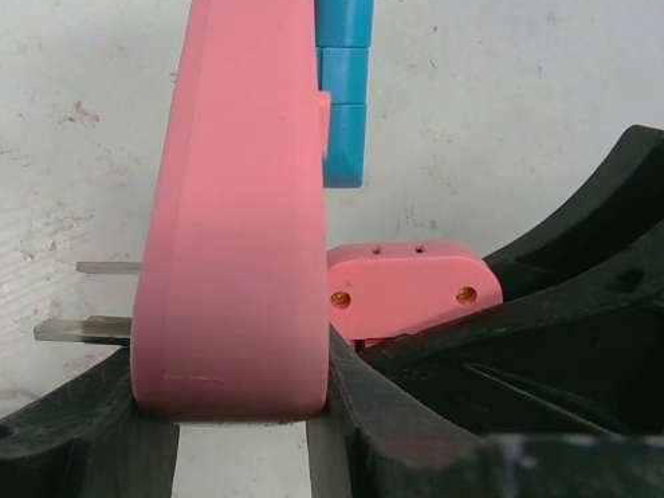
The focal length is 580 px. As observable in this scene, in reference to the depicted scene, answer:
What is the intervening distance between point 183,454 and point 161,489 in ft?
0.664

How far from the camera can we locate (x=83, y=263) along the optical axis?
11.38 inches

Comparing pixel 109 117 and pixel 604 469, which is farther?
pixel 109 117

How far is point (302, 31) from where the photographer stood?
0.426 ft

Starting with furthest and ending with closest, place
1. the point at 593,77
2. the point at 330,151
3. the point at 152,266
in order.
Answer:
the point at 593,77, the point at 330,151, the point at 152,266

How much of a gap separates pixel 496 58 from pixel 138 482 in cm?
45.4

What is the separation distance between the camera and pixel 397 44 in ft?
1.395

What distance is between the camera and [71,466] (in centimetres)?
6.1

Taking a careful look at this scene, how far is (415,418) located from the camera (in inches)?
3.28

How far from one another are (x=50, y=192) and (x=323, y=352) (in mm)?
246

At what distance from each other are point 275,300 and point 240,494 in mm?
257

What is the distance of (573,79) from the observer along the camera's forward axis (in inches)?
20.36

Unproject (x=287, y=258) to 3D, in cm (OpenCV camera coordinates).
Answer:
(-0.8, 0.2, 9.7)

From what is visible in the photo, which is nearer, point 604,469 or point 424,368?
point 604,469

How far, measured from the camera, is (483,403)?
6.61 inches

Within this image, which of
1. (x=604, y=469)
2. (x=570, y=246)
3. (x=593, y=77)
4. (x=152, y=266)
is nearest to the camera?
(x=604, y=469)

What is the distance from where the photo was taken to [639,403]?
0.531 ft

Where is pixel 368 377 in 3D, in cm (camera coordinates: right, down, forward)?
(0.6, 2.2, 10.0)

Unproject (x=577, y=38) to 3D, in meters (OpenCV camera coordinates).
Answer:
(0.210, -0.182, 0.529)

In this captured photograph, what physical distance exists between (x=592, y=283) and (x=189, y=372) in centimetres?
11.2

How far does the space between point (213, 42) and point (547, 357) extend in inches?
4.63

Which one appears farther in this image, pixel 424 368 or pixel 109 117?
pixel 109 117

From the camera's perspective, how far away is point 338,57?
151mm
